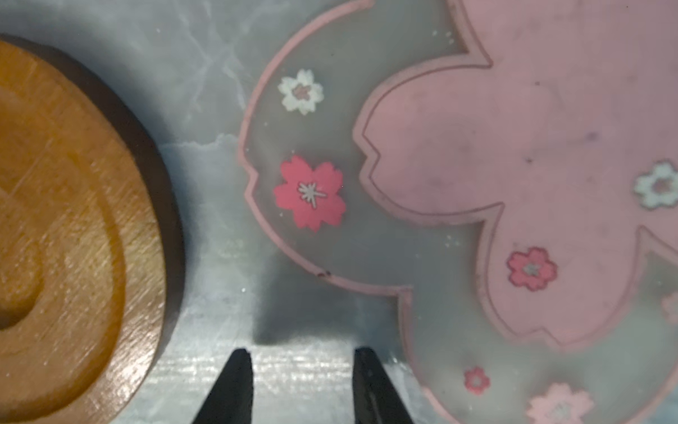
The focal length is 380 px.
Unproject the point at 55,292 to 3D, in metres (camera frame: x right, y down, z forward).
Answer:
(-0.074, 0.019, 0.096)

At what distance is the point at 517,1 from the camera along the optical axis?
0.264 ft

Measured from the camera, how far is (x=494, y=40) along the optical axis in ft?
0.27

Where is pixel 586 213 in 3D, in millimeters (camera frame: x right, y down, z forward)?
(56, 0, 94)

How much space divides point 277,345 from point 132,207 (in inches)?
2.05

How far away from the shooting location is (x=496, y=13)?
0.267 ft

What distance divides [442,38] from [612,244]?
0.196 feet

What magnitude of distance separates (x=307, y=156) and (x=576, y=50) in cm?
6.3

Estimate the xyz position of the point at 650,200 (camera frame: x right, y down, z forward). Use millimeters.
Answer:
(70, -3, 93)

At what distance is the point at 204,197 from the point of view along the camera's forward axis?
9.6cm

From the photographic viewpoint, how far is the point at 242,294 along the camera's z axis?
0.10 metres

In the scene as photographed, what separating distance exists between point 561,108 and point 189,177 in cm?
8.9

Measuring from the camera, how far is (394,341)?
0.11 meters

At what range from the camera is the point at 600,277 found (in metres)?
0.10

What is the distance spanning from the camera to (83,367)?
101mm

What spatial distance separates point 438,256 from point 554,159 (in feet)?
0.11

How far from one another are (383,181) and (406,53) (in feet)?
0.09

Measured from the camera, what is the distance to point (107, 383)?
10.1cm
